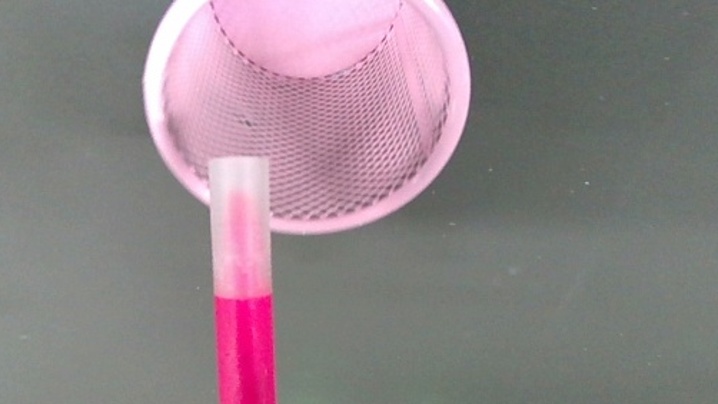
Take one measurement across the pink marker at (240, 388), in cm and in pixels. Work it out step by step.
Actual span: about 1.5 cm
Edge pixels: (219, 389), (274, 387)
Span in the image = sqrt((274 - 219)^2 + (389 - 387)^2) = 55 px
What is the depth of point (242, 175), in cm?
13.5
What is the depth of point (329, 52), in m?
0.23
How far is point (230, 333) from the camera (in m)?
0.14
